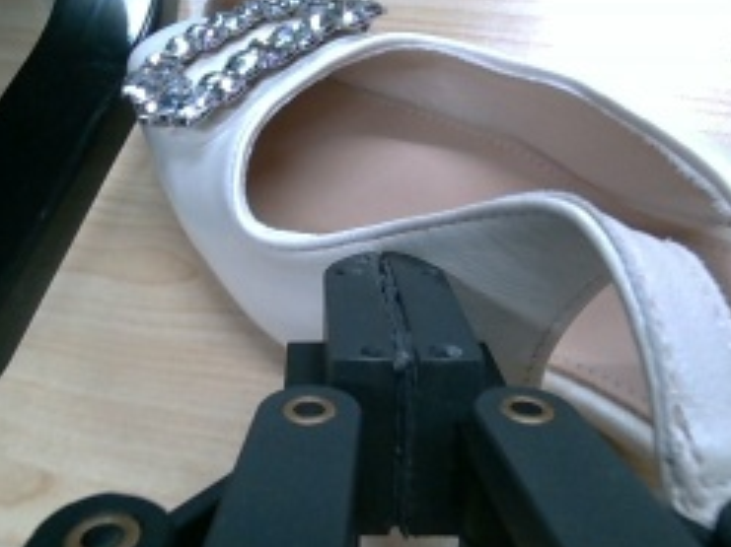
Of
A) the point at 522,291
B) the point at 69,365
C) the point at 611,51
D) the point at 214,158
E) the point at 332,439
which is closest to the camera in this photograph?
the point at 332,439

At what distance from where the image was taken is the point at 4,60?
21.6 cm

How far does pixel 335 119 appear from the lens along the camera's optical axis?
173mm

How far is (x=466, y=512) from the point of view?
7.8cm

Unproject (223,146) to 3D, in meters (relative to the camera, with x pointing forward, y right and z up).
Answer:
(0.131, -0.029, 0.026)

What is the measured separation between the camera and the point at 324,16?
0.505ft

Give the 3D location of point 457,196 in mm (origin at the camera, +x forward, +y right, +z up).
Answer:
(162, 22, 19)

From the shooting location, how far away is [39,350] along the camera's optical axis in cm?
15.5

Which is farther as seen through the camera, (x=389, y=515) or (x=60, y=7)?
(x=60, y=7)

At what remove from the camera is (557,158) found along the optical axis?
148 millimetres

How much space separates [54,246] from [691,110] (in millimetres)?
172

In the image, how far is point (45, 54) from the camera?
0.196 meters

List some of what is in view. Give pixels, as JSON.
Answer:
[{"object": "white sandal", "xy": [528, 199]}]

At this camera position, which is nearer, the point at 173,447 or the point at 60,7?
the point at 173,447

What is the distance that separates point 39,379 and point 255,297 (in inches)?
2.42

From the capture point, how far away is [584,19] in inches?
7.75

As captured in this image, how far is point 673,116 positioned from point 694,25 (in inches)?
1.49

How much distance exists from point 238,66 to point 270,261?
5.4 cm
